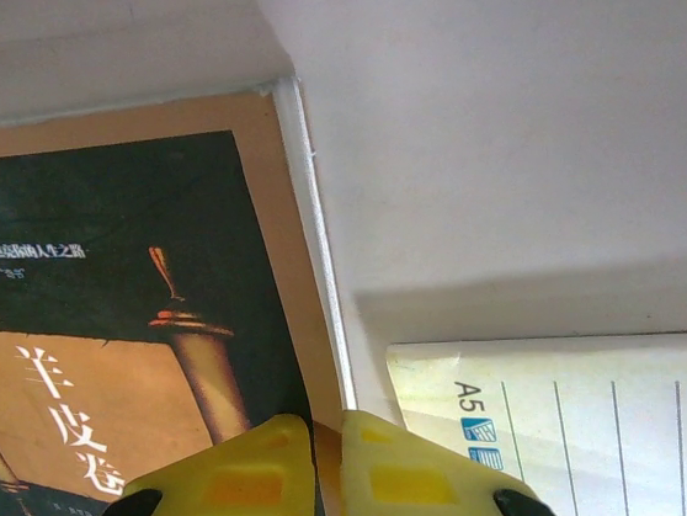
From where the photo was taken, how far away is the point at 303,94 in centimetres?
6.7

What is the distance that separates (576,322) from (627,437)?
22 mm

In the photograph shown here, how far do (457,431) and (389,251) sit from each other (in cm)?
3.8

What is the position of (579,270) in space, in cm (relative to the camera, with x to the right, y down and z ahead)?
(3.2, 0.2, 6.7)

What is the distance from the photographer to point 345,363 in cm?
8.7

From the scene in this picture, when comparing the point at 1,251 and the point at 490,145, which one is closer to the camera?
the point at 490,145

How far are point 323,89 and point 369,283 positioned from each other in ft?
0.103

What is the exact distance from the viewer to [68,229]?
0.081 m

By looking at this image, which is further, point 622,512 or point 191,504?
point 622,512

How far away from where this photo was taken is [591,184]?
0.061m

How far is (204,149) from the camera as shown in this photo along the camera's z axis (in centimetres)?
6.8

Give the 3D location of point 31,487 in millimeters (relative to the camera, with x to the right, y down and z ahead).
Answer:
(-88, 65, 131)

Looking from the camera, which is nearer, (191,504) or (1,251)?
(191,504)

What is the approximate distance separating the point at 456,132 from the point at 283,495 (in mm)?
52

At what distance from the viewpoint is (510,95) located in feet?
0.196

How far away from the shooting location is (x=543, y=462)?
0.278 ft

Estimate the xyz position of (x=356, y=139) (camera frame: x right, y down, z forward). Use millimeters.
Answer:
(2, -17, 69)

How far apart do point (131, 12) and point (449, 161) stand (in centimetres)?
5.1

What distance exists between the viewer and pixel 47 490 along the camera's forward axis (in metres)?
0.129

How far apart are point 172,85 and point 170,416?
65mm

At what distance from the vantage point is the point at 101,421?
10.6cm
